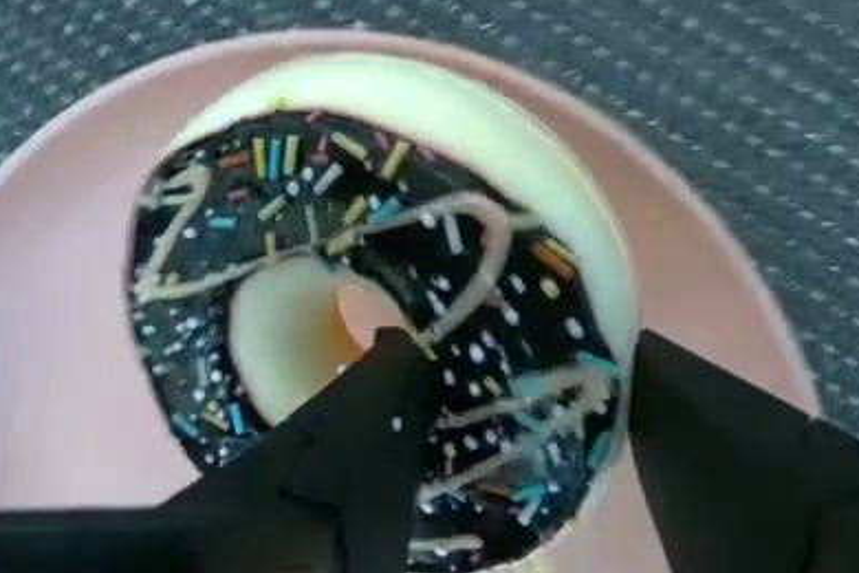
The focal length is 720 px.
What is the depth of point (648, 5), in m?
0.156
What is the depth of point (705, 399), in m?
0.080
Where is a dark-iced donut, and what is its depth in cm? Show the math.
Pixel: (316, 192)
Edge pixels: (151, 181), (625, 415)
Size in the image = sqrt((625 - 151)**2 + (415 - 181)**2) = 529 px
Physical size ~ 7.2 cm
Depth = focal length * physical size / size in the image = 720 * 7.2 / 529 = 9.8 cm
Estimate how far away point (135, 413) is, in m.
0.169
